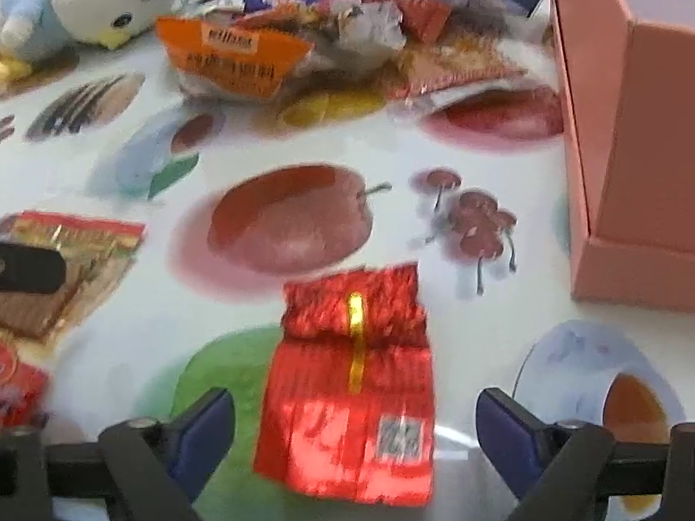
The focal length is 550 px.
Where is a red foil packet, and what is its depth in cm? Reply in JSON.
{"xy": [348, 392], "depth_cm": 14.3}
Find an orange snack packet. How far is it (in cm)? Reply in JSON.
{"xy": [229, 61], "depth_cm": 31.6}
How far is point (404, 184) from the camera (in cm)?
27.9
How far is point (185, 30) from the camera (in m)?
0.298
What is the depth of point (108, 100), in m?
0.400
